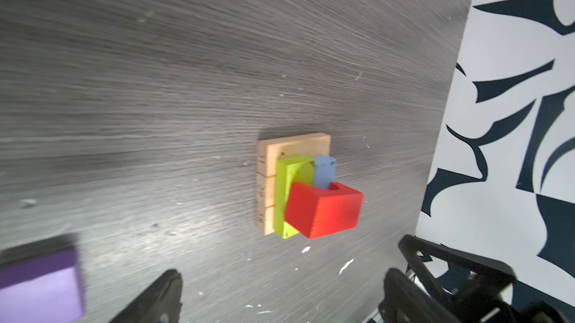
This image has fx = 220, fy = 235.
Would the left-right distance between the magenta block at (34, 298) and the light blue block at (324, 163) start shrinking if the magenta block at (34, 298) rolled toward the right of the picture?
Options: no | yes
yes
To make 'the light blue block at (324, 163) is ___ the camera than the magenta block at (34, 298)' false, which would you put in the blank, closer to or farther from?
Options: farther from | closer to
closer to
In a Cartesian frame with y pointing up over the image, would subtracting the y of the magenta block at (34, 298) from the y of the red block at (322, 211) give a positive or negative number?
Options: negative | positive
positive
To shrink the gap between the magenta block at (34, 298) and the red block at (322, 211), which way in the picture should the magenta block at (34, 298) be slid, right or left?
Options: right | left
right
